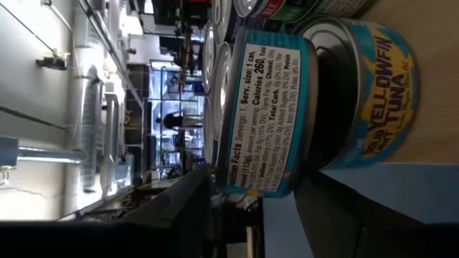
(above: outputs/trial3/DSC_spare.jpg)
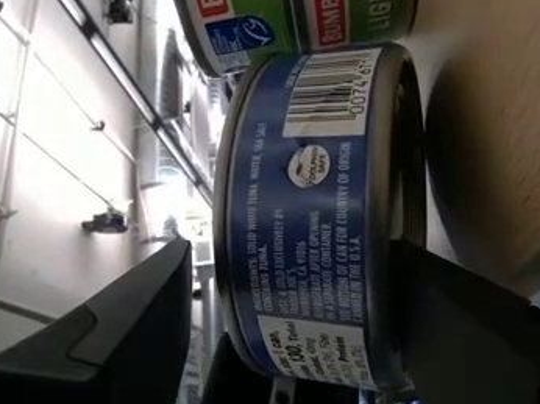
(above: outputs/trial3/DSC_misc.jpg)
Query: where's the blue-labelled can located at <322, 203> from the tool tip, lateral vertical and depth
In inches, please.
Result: 0.2 right, 0.6 up, 0.2 back
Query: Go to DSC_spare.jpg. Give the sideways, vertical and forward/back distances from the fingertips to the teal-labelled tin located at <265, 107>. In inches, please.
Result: 0.1 right, 1.3 up, 0.3 back
